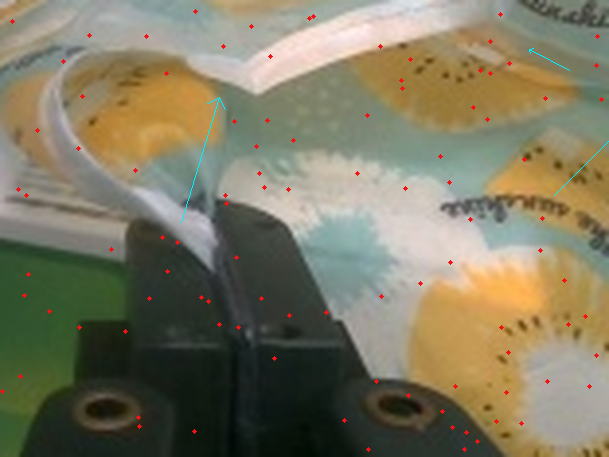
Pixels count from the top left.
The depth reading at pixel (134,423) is 2.7 in.
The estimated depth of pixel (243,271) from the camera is 3.7 in.
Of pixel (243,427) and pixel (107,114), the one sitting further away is pixel (107,114).
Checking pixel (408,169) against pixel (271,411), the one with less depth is pixel (271,411).
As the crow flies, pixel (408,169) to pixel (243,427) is 4.5 in.
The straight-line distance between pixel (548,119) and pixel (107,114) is 4.0 in.
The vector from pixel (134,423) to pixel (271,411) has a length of 0.6 in.
